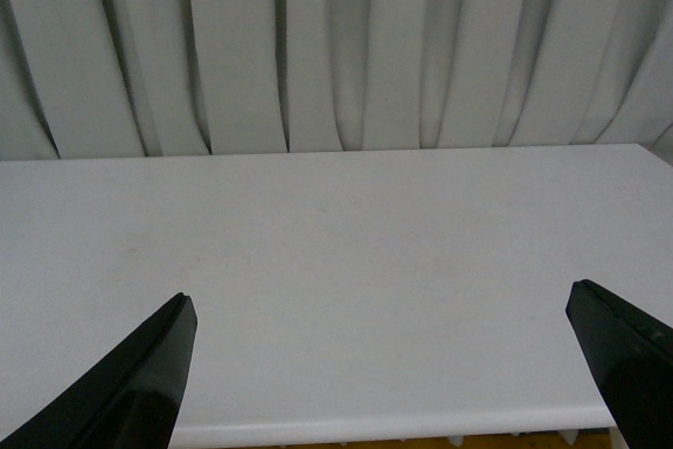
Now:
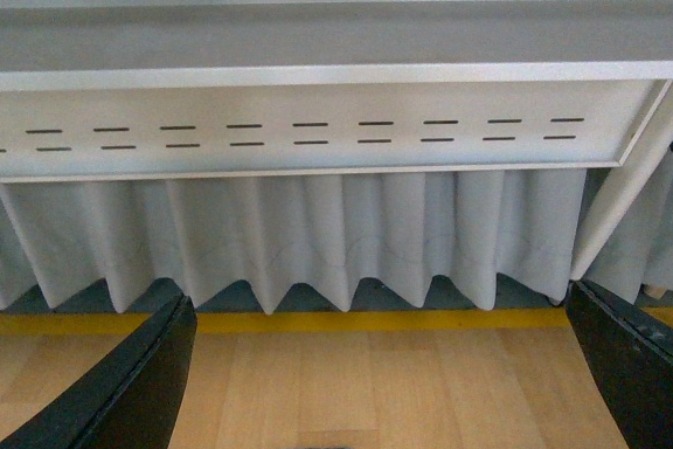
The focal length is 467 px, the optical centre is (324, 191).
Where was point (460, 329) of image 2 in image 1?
hidden
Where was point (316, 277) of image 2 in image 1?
hidden
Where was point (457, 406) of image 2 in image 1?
hidden
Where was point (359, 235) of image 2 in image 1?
hidden
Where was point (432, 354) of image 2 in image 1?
hidden
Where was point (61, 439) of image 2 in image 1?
on the gripper
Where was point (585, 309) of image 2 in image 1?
on the gripper
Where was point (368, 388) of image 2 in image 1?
hidden
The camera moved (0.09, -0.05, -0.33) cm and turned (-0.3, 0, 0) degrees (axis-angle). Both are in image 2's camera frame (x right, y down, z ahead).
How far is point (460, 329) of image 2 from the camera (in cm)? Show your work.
Match in image 1: hidden, so can't triangulate
Estimated depth ≈ 85.3 cm
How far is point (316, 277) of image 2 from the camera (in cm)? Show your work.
Match in image 1: hidden, so can't triangulate
Estimated depth ≈ 78.8 cm
